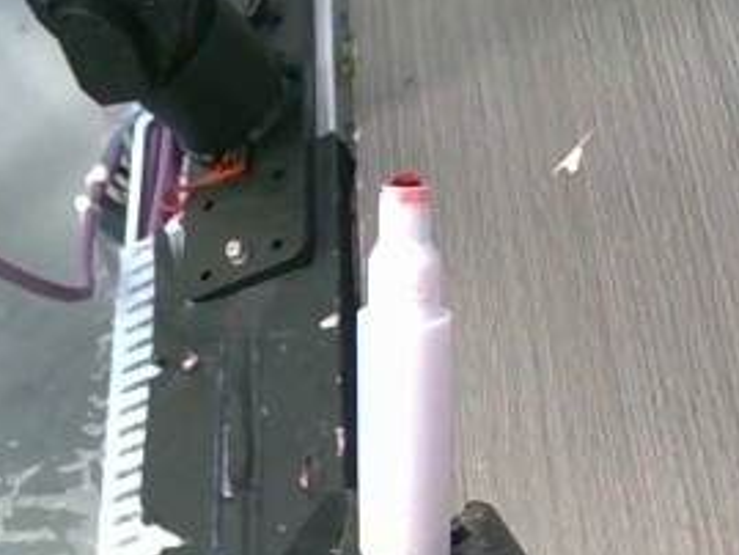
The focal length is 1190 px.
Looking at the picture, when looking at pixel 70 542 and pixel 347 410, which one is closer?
pixel 347 410

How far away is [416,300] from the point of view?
112mm

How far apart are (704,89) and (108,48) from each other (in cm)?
23.5

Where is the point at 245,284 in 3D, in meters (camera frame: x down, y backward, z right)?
(0.004, -0.532, -0.054)

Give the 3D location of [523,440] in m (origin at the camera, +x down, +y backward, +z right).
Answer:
(0.059, -0.419, 0.055)

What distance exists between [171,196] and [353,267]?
0.12m

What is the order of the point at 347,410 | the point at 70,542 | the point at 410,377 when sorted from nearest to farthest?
1. the point at 410,377
2. the point at 347,410
3. the point at 70,542

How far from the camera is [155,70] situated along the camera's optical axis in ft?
1.66

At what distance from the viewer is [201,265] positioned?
21.62 inches

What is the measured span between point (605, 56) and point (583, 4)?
0.03 meters

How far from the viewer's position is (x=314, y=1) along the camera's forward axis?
600mm

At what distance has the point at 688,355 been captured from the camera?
399mm

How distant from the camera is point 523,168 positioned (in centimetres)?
48.3

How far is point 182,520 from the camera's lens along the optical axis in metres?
0.49

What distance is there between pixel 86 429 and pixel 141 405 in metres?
0.03

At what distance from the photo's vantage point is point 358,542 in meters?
0.12

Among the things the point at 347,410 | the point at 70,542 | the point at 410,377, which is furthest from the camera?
the point at 70,542

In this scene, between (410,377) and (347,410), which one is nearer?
(410,377)

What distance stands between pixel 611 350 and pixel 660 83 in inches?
4.50

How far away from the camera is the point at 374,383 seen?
0.11 metres

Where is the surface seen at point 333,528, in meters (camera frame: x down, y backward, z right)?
(0.027, -0.128, -0.004)

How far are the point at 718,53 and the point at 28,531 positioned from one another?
0.36m
